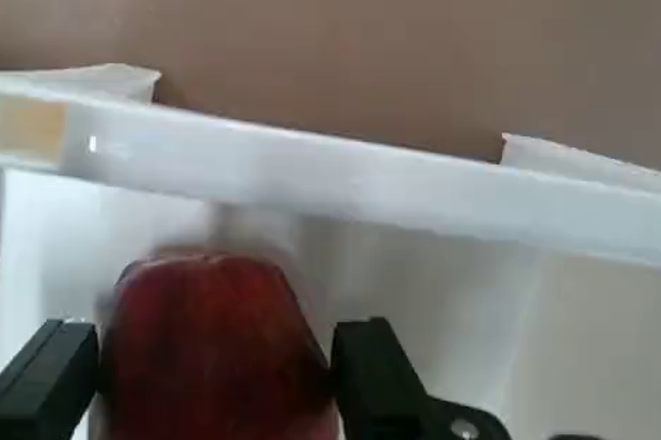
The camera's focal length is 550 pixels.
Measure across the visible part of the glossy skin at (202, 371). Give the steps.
Physical size ≈ 5.2 cm
Edge pixels: (107, 371), (325, 371)
Apparent size = 325 − 107 = 218 px
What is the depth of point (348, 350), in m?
0.12
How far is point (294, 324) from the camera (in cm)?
13.4
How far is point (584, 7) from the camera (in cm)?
18.6
